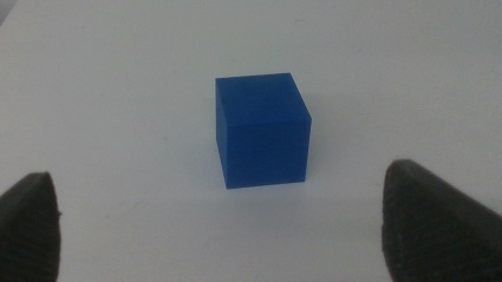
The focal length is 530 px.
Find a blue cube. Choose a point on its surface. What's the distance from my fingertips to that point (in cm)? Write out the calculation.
Where the fingertips would meet: at (225, 209), depth ≈ 11.9 cm
Blue cube: at (261, 111), depth ≈ 31.5 cm
Ahead = object depth - fingertip depth = 31.5 - 11.9 = 19.6 cm
Right of the fingertips ≈ 2.8 cm
Down from the fingertips ≈ -0.6 cm
Total distance = √(ahead² + right² + down²) = √(19.6² + 2.8² + (-0.6)²) = 19.8 cm
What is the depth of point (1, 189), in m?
0.342
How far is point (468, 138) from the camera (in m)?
0.374
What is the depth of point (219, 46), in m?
0.496
